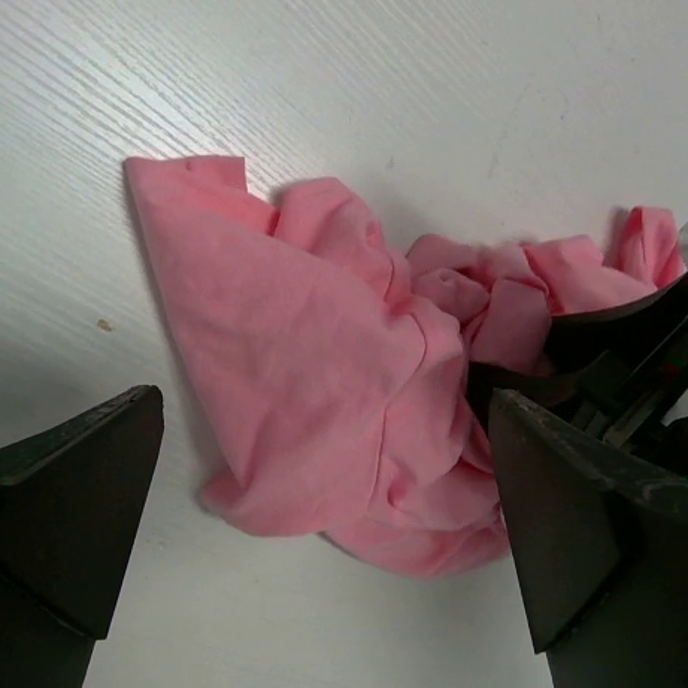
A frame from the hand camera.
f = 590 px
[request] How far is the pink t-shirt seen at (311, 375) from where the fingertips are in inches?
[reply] Straight-line range from the fingertips to the pink t-shirt seen at (311, 375): 3.7 inches.
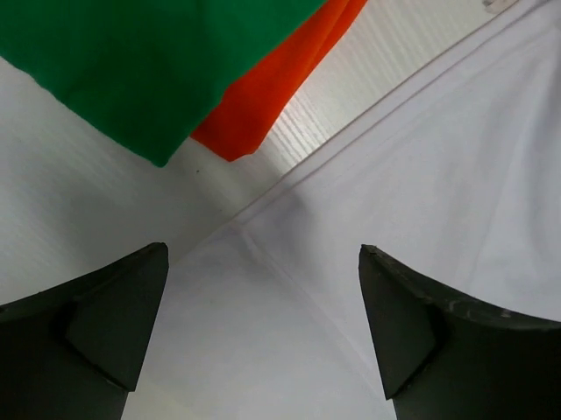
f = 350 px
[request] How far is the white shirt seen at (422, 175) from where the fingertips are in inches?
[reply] Straight-line range from the fingertips to the white shirt seen at (422, 175): 4.6 inches.
